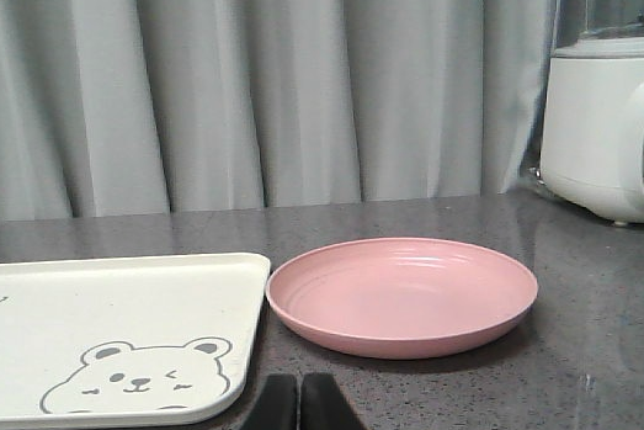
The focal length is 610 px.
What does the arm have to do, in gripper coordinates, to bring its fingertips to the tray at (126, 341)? 4.8 in left, 5.5 in down, 11.7 in forward
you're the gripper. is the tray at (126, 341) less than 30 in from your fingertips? yep
